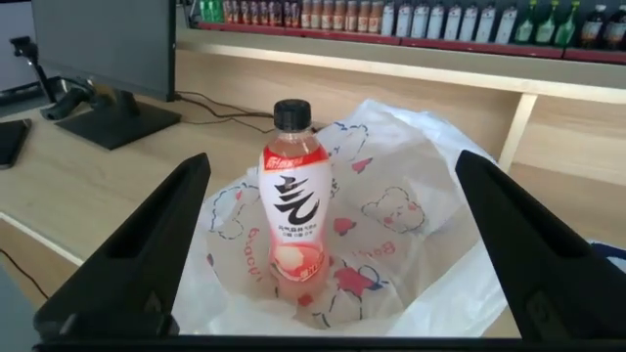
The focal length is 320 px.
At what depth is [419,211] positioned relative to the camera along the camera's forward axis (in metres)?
0.389

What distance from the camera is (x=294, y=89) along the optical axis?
2.253 ft

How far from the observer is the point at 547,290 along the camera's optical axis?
0.244 ft

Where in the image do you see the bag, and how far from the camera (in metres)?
(401, 225), 0.383 metres

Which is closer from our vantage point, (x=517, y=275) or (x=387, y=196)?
(x=517, y=275)

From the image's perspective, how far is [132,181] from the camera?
0.506 meters

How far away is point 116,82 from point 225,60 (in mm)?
235

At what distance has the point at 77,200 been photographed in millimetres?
467

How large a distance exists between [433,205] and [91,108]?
2.766 ft

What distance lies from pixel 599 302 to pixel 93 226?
0.497 metres

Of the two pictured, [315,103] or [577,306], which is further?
[315,103]

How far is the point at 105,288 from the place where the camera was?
65mm

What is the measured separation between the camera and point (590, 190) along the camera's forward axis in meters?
0.445

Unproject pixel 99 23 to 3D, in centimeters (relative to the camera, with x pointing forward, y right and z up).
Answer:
(59.0, -39.6, 28.5)

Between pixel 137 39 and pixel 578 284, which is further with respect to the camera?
pixel 137 39

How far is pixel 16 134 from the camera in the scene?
0.660 metres

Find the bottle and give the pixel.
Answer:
(292, 220)

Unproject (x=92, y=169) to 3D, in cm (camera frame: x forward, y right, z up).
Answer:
(54.2, -37.5, 1.1)

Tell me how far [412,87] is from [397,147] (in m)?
0.246
